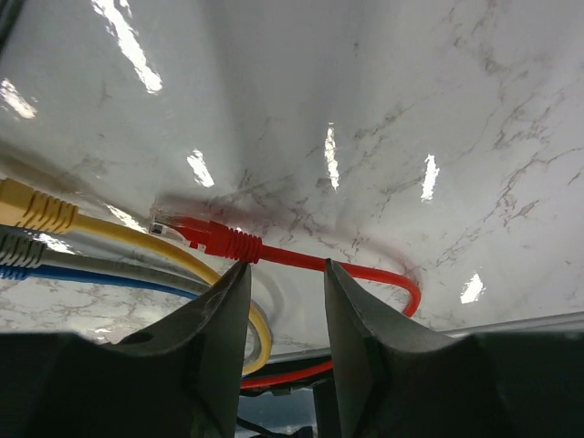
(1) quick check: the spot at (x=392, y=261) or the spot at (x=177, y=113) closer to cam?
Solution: the spot at (x=177, y=113)
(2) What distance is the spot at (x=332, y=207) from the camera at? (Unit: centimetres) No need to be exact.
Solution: ~14 cm
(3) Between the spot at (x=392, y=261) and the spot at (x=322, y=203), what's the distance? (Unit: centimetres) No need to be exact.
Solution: ~7 cm
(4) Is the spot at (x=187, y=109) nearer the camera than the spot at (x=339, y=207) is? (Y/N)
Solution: Y
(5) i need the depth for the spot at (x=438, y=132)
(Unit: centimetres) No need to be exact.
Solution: ~12 cm
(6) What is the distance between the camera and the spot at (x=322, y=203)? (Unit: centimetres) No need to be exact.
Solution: ~14 cm
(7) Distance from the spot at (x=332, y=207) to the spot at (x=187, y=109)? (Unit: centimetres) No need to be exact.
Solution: ~7 cm
